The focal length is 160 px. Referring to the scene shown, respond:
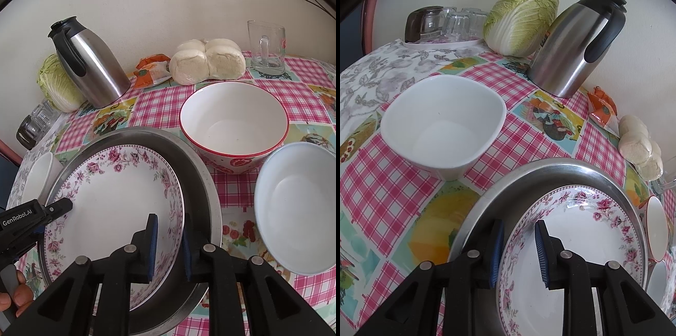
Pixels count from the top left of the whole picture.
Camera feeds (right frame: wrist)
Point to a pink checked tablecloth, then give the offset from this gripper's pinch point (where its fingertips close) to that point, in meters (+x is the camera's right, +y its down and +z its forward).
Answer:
[386, 181], offset (-0.145, -0.035, 0.012)

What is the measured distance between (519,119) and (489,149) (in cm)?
7.6

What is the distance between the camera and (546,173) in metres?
0.137

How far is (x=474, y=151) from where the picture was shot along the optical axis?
0.186 m

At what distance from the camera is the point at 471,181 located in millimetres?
170

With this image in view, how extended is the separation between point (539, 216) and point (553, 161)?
0.052 metres

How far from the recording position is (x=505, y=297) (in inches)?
3.29

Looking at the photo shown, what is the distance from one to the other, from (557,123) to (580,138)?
5.2 centimetres

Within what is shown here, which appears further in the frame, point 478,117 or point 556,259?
point 478,117

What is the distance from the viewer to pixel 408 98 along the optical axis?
5.06 inches

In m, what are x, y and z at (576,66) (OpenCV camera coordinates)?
(0.128, -0.201, 0.242)

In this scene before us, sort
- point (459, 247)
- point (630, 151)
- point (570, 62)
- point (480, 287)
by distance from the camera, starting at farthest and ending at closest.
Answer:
point (630, 151)
point (570, 62)
point (459, 247)
point (480, 287)

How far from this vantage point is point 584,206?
0.151 meters

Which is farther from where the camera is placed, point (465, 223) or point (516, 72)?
point (516, 72)

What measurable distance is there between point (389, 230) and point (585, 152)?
0.298 meters

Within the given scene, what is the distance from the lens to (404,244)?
11.8 centimetres

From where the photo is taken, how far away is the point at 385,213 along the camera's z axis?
125mm

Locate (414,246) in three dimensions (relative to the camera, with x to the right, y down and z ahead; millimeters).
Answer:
(-93, 74, 121)
